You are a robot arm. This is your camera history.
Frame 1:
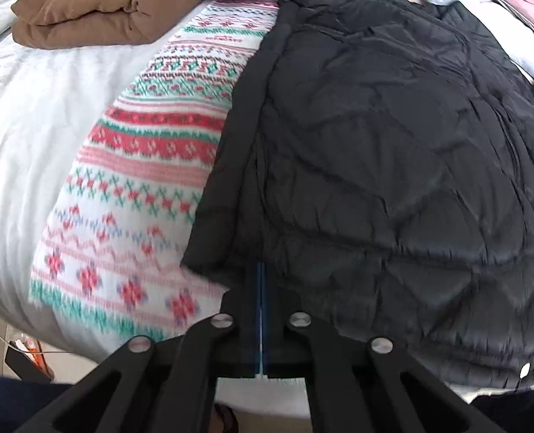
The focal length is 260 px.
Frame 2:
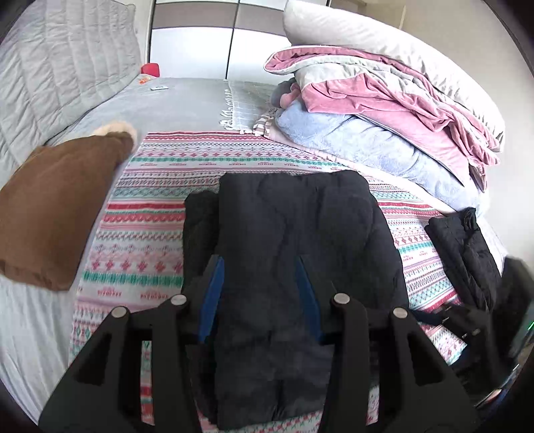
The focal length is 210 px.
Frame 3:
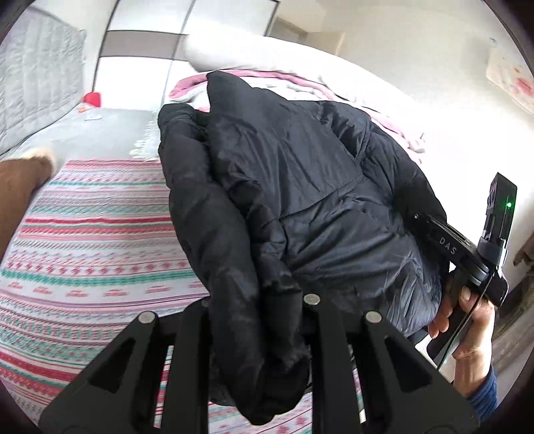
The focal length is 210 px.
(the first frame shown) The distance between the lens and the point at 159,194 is 14.6 centimeters.
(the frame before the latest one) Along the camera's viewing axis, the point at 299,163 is 54.8 centimeters out.
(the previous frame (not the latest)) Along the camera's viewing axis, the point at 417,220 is 48.4 centimeters out.
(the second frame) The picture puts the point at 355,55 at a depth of 38.8 centimeters.
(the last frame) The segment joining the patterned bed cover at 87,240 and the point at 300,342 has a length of 39.1 centimeters.
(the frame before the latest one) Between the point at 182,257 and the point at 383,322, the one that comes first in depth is the point at 383,322.
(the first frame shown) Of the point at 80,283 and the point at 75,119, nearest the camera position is the point at 80,283.
